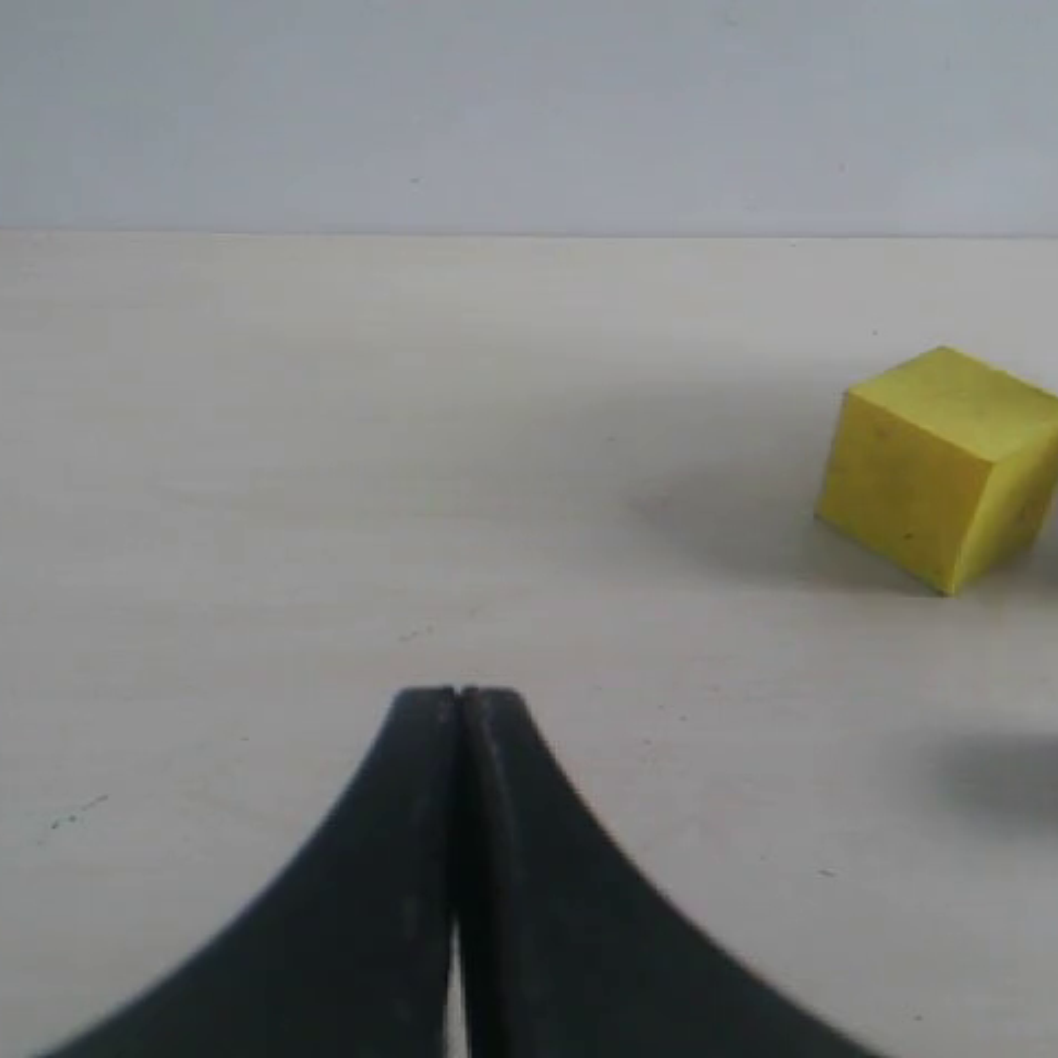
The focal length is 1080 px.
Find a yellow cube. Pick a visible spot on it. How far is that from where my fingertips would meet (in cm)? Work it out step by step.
Where the fingertips would meet: pixel (471, 768), depth ≈ 12.0 cm
Yellow cube: pixel (948, 461), depth ≈ 37.6 cm
Forward = object depth − fingertip depth = 37.6 − 12.0 = 25.6 cm
Right of the fingertips ≈ 16.7 cm
Down from the fingertips ≈ -3.8 cm
Straight-line distance = √(forward² + right² + down²) = √(25.6² + 16.7² + (-3.8)²) = 30.8 cm
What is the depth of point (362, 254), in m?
0.640
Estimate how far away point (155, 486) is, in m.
0.451
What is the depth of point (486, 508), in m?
0.440
